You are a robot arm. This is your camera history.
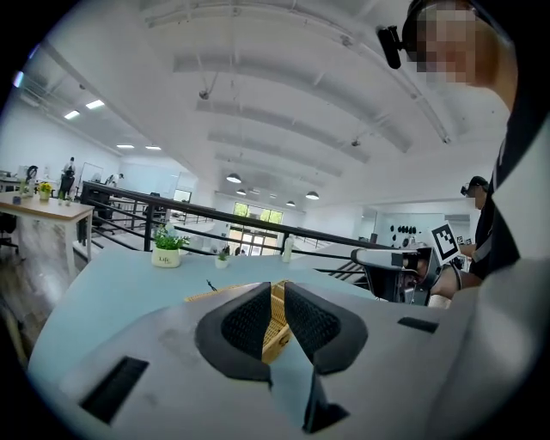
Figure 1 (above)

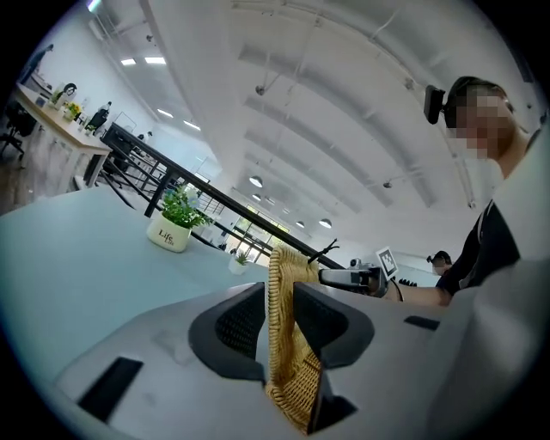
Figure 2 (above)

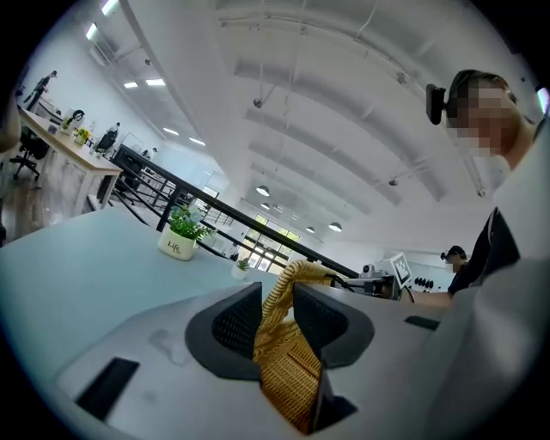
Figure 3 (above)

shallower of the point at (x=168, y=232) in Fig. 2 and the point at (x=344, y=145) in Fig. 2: the point at (x=168, y=232) in Fig. 2
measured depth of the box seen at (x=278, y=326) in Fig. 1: 1 foot
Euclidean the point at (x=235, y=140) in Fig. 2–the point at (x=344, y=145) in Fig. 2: 12 feet
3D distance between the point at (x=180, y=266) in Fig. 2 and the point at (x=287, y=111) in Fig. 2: 13 feet
